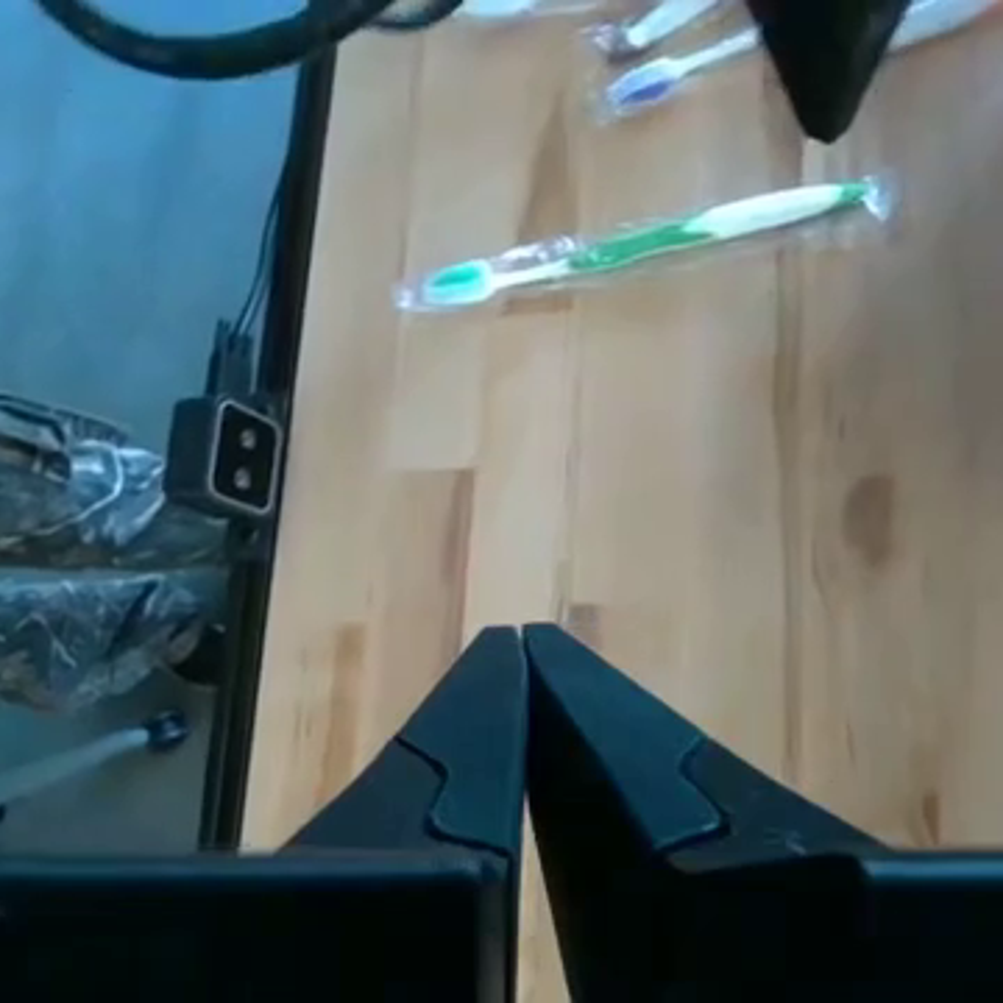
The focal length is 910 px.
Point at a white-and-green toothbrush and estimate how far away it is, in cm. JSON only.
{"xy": [475, 280], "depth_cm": 41.0}
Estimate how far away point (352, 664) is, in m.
0.391
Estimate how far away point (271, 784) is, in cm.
39.2
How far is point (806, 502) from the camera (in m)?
0.342
